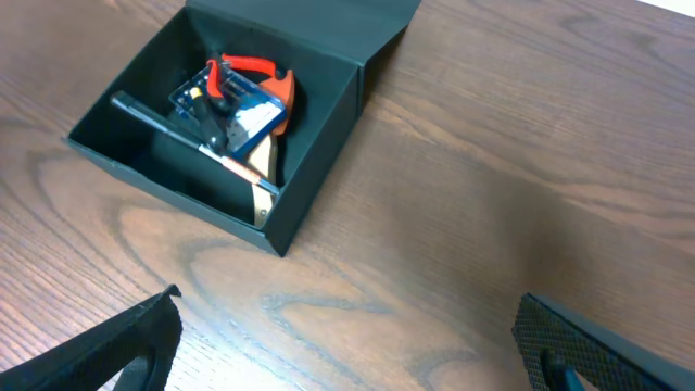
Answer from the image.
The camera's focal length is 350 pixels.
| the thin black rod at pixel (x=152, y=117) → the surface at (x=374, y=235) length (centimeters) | 22.5 |
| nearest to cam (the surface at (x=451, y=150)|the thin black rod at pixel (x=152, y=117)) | thin black rod at pixel (x=152, y=117) |
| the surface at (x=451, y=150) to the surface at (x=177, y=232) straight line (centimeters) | 29.4 |
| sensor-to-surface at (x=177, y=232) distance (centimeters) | 34.3 |
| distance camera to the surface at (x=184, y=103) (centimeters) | 37.2 |
